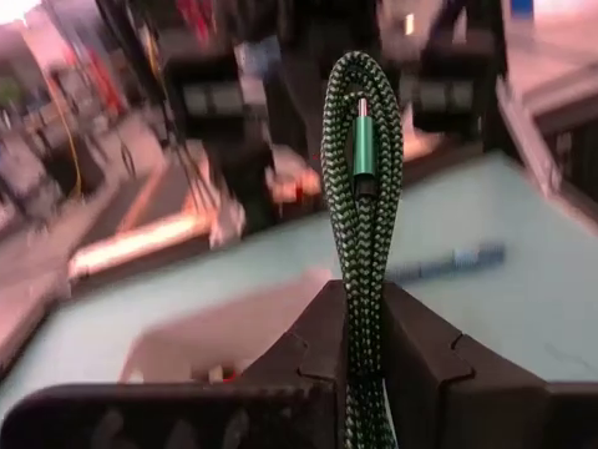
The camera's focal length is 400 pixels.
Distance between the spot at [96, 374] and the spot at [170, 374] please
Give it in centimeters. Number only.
18.4
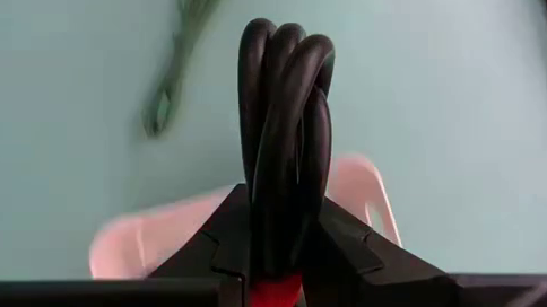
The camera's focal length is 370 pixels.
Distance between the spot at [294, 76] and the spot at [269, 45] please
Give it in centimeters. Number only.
1.3
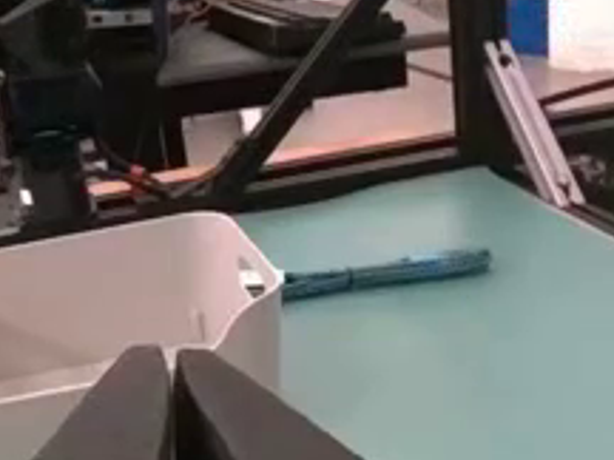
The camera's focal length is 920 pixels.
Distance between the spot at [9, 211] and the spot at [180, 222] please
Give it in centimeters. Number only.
21.3
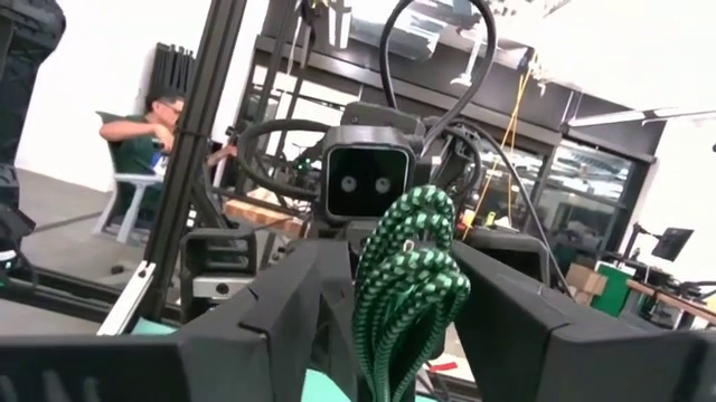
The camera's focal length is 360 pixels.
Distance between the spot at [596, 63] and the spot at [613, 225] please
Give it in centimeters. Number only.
211.6
